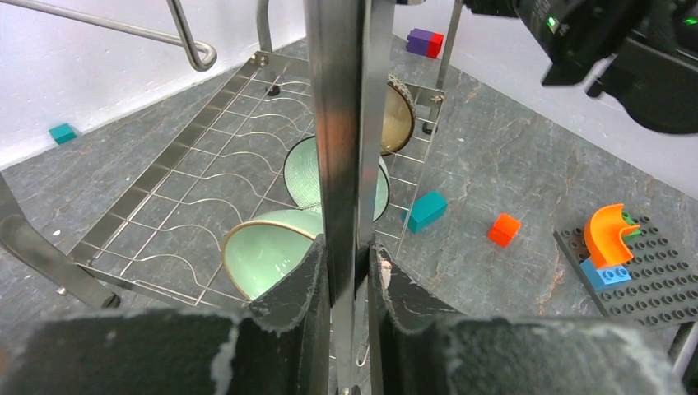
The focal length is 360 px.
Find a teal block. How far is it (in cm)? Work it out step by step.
Location: (430, 206)
Edges: (407, 223), (443, 198)
Apparent span = √((443 - 407)² + (223 - 198)²) = 44 px
Physical span ≈ 5.3 cm
Distance = focal length · physical span / apparent span = 360 · 5.3 / 44 = 43.4 cm
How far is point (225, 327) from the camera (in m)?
0.03
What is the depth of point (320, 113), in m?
0.08
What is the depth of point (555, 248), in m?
0.42
